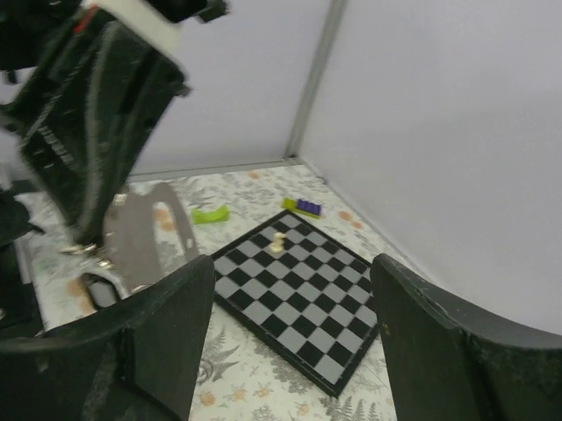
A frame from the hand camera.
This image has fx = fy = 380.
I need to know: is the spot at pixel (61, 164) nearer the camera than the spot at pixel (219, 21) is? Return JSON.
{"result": true}
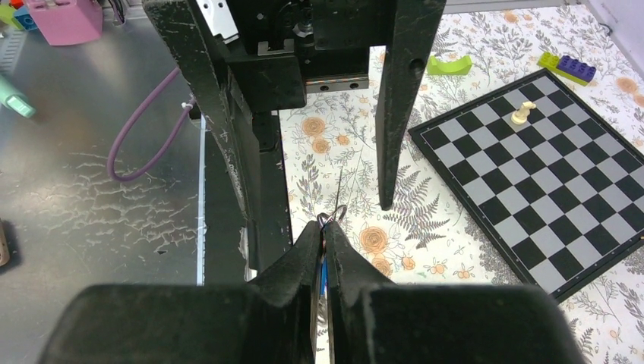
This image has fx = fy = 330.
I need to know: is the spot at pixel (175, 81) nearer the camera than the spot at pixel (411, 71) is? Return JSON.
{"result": false}
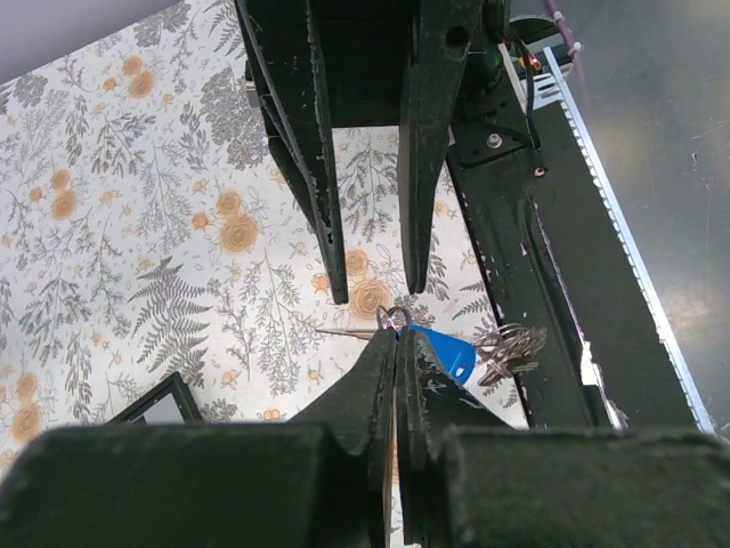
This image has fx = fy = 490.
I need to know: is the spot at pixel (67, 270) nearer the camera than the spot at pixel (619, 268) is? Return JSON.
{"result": false}
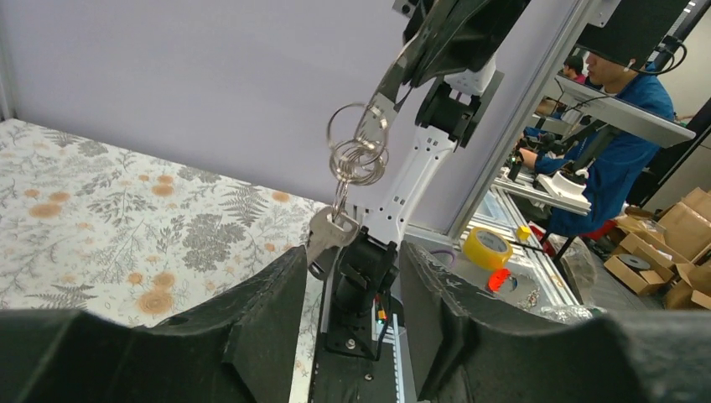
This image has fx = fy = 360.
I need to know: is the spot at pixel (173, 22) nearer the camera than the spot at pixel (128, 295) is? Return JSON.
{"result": false}
